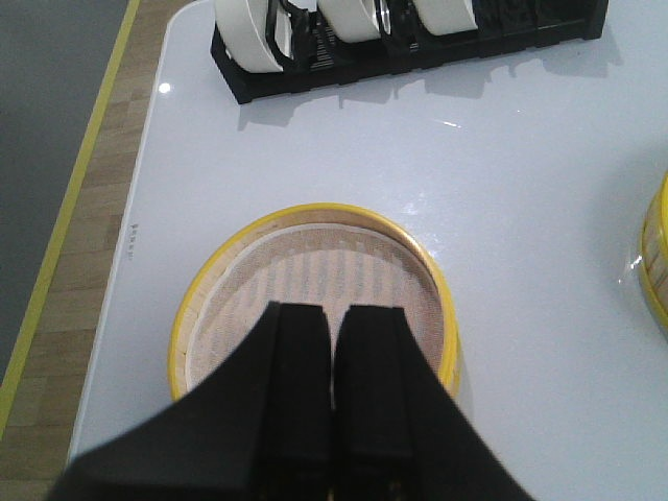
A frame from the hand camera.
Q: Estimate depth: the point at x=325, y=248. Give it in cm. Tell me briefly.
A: Depth: 45.8 cm.
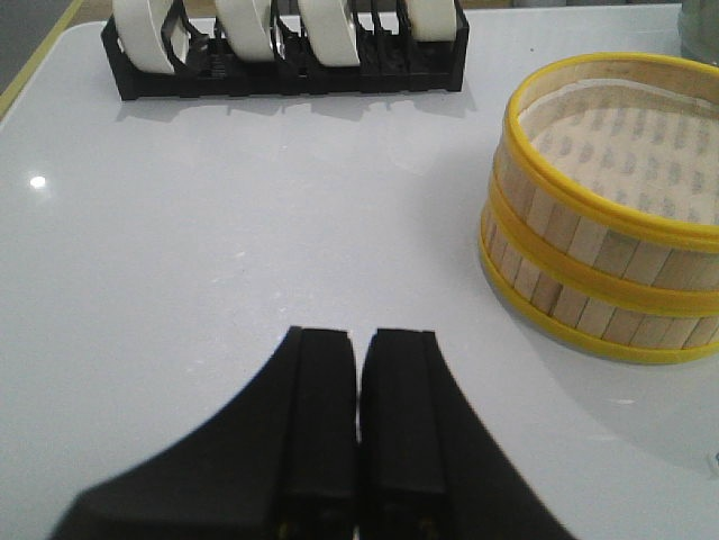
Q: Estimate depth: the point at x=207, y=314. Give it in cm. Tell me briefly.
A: Depth: 42.9 cm.
